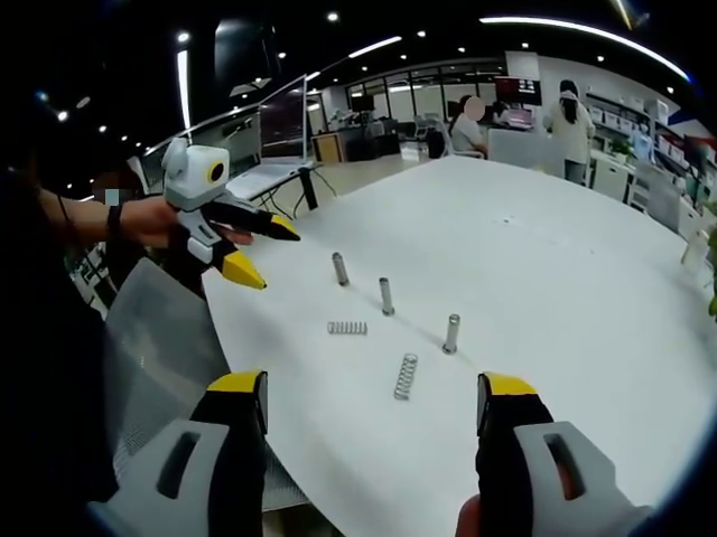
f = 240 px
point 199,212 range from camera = 21.7 cm
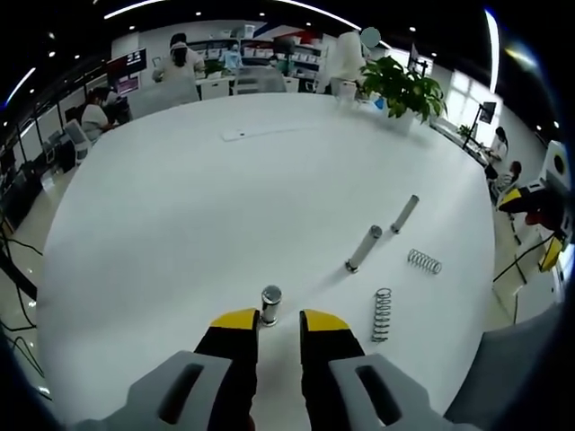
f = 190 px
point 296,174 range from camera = 29.5 cm
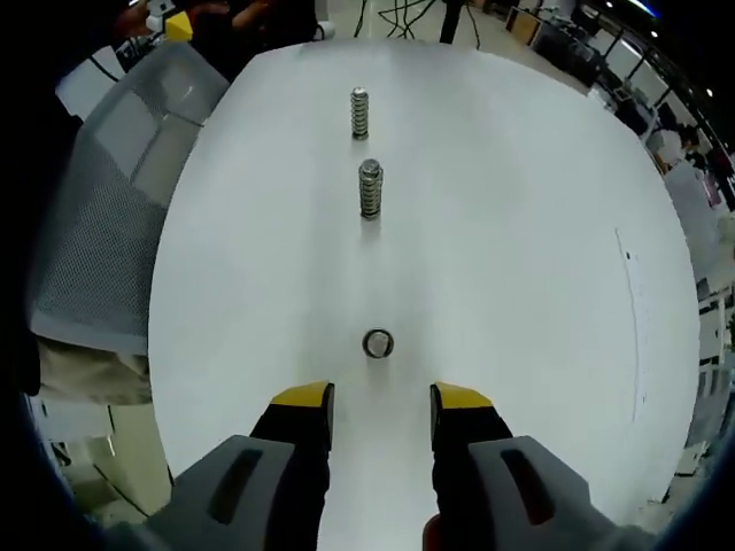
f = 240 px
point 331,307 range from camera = 17.4 cm
